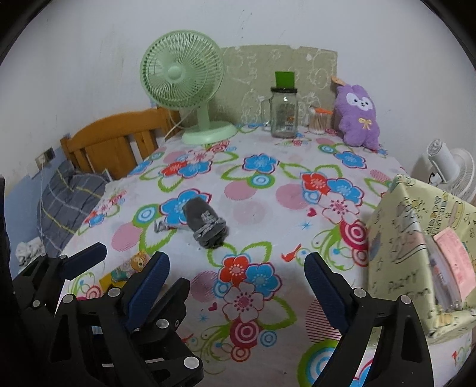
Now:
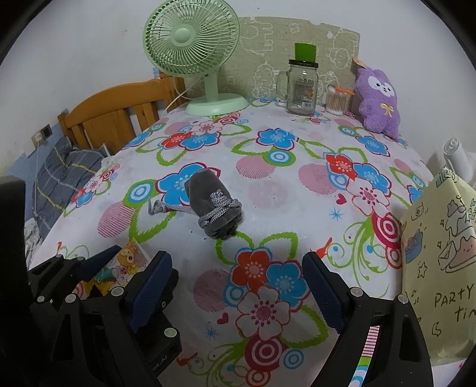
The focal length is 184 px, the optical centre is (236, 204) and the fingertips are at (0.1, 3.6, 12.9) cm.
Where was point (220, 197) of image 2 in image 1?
[208, 216]
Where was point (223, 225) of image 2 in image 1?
[211, 237]
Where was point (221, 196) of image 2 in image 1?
[209, 216]
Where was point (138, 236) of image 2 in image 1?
[147, 249]
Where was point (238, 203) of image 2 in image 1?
[222, 221]
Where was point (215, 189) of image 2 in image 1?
[204, 210]
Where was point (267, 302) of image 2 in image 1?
[246, 293]
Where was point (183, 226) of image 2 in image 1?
[182, 240]
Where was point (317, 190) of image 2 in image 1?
[291, 206]
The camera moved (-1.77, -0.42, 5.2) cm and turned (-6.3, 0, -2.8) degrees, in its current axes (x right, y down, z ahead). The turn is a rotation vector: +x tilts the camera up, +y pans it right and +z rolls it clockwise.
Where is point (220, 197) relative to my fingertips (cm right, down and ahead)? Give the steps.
In image 1: (208, 216)
Lens distortion: small
Corrected for the turn = (208, 216) rotated by (6.3, 0, 2.8) degrees = (208, 194)
Disparity in x = 208 - 220 = -12 px
Pixels from centre = 208 - 236 = -28 px
Depth = (focal length · move right - pixels from centre · move ahead) / disparity = (184 · (-1.77) - (-28) · 5.2) / (-12) = (-325.68 - (-145.6)) / (-12) = -180.08 / (-12) = 15.0 cm
Right of the camera = (x - centre x) · depth / focal length = (220 - 236) · 15.0 / 184 = -1.3 cm
Down from the camera = (y - centre y) · depth / focal length = (197 - 204) · 15.0 / 184 = -0.6 cm
Offset = (right, down, depth) - fingertips = (-1.3, -0.6, 15.0) - (0.1, 3.6, 12.9) = (-1.4, -4.2, 2.1) cm
Between the fingers? no
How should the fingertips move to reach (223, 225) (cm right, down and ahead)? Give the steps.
In image 1: (211, 237)
Lens distortion: small
Corrected for the turn = (211, 237) rotated by (6.3, 0, 2.8) degrees = (210, 215)
Disparity in x = 210 - 223 = -13 px
Pixels from centre = 210 - 236 = -26 px
Depth = (focal length · move right - pixels from centre · move ahead) / disparity = (184 · (-1.77) - (-26) · 5.2) / (-13) = (-325.68 - (-135.2)) / (-13) = -190.48 / (-13) = 14.7 cm
Right of the camera = (x - centre x) · depth / focal length = (223 - 236) · 14.7 / 184 = -1.0 cm
Down from the camera = (y - centre y) · depth / focal length = (225 - 204) · 14.7 / 184 = 1.7 cm
Offset = (right, down, depth) - fingertips = (-1.0, 1.7, 14.7) - (0.1, 3.6, 12.9) = (-1.1, -1.9, 1.8) cm
Between the fingers? no
